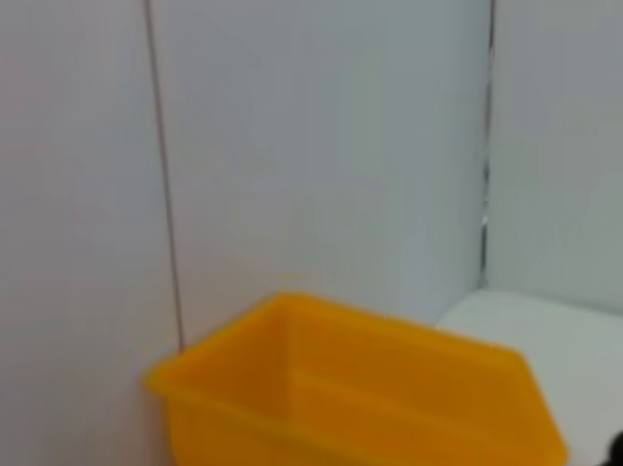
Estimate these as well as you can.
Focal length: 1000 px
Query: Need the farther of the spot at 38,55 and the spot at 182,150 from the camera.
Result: the spot at 182,150
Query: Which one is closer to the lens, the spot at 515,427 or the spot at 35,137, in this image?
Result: the spot at 35,137
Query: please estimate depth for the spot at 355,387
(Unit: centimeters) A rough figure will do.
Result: 68cm
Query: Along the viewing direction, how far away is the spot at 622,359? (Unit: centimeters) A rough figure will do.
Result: 83cm
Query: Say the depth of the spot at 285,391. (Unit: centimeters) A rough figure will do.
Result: 71cm
